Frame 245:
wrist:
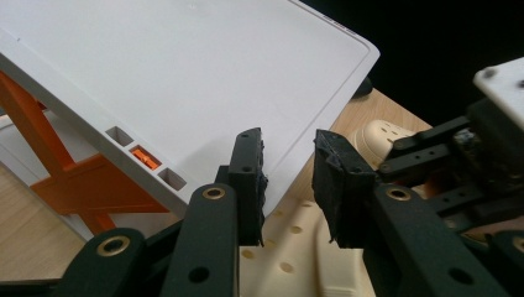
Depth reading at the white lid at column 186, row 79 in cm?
13.5
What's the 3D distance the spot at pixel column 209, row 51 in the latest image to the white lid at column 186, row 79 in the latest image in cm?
3.2
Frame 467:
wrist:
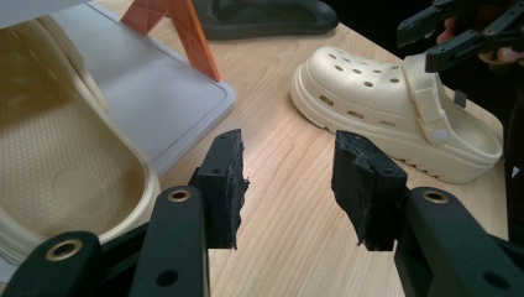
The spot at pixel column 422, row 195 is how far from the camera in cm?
7.0
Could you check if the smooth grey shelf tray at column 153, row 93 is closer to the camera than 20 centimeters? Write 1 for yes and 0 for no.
0
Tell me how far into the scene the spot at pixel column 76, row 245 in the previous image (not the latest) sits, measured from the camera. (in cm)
21.9
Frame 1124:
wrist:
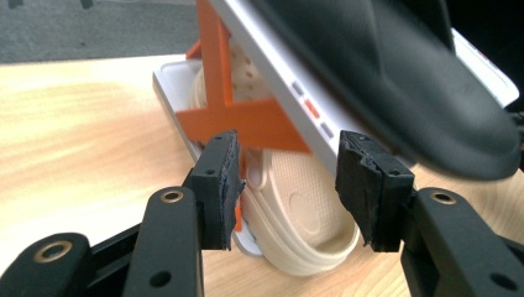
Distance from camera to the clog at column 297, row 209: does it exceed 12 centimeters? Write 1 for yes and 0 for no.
1
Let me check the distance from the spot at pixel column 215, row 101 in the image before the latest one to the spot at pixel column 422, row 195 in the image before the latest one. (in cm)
24.0
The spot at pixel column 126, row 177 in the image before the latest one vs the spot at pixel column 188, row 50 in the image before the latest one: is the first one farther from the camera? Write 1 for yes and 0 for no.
0
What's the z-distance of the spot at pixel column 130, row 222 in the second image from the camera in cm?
14.0
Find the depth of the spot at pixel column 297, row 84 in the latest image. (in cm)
13.7
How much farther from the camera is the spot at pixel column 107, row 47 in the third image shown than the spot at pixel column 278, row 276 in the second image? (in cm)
93.5
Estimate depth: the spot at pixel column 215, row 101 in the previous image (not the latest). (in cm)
28.4
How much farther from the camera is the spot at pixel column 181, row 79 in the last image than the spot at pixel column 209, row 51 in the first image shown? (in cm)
17.0
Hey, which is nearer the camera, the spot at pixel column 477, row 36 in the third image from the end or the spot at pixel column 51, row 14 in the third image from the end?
spot at pixel column 51, row 14 in the third image from the end
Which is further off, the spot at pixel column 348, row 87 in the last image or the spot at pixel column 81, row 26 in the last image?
spot at pixel column 81, row 26 in the last image
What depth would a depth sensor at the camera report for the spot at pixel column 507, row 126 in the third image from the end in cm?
16.3
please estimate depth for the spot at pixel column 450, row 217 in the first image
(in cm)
16.5
